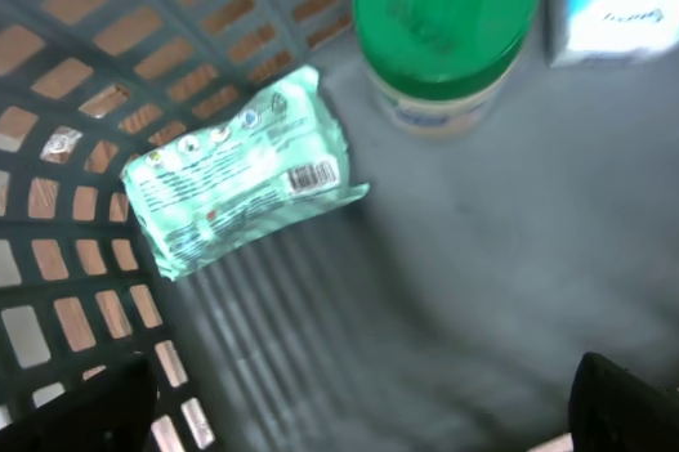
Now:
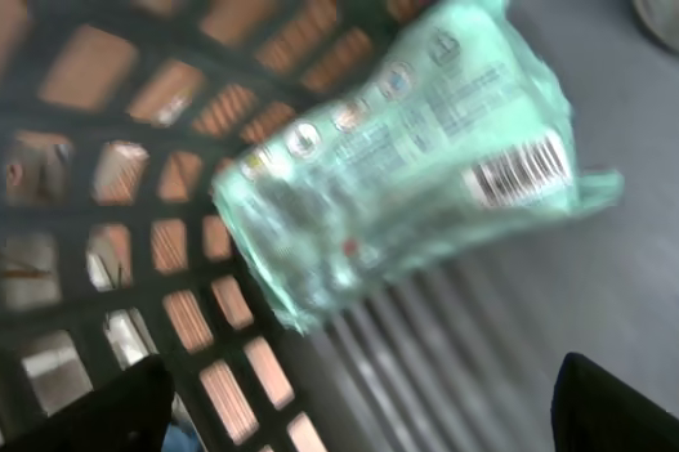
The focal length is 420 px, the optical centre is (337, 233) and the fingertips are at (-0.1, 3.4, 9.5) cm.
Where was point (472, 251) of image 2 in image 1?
[289, 227]
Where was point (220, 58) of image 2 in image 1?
[144, 87]
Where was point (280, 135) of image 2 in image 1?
[174, 141]
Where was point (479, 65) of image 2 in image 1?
[295, 115]
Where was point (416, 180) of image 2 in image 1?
[255, 177]
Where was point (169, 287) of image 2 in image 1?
[81, 235]
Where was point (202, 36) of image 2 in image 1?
[134, 72]
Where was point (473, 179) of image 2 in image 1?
[287, 178]
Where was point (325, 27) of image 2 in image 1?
[210, 81]
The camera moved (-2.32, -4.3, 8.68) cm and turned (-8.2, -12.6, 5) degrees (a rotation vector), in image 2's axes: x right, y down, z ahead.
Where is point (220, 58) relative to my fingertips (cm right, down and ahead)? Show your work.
Match in image 1: (144, 87)
Lens distortion: small, but the point shifts too little to triangulate reliably
Depth by eye ~ 11.2 cm
Right of the camera = (x - centre x) * depth / focal length = (220 - 337) * 11.2 / 420 = -3.1 cm
Down from the camera = (y - centre y) * depth / focal length = (58 - 233) * 11.2 / 420 = -4.7 cm
Offset = (right, down, depth) - fingertips = (-3.1, -4.7, 11.2) - (-0.1, 3.4, 9.5) = (-3.0, -8.1, 1.7) cm
Between the fingers? no
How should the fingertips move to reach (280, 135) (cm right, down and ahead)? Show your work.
Match in image 1: (174, 141)
Lens distortion: small
Corrected for the turn = (174, 141) rotated by (8.2, 12.6, -5) degrees = (260, 94)
Disparity in y = 94 - 135 = -41 px
Pixels from centre = 94 - 233 = -139 px
Depth = (focal length * move down - pixels from centre * move ahead) / disparity = (420 * (-4.3) - (-139) * 8.68) / (-41) = (-1806 - (-1206.52)) / (-41) = -599.48 / (-41) = 14.6 cm
Right of the camera = (x - centre x) * depth / focal length = (280 - 337) * 14.6 / 420 = -2.0 cm
Down from the camera = (y - centre y) * depth / focal length = (135 - 233) * 14.6 / 420 = -3.4 cm
Offset = (right, down, depth) - fingertips = (-2.0, -3.4, 14.6) - (-0.1, 3.4, 9.5) = (-1.9, -6.8, 5.1) cm
Between the fingers? no
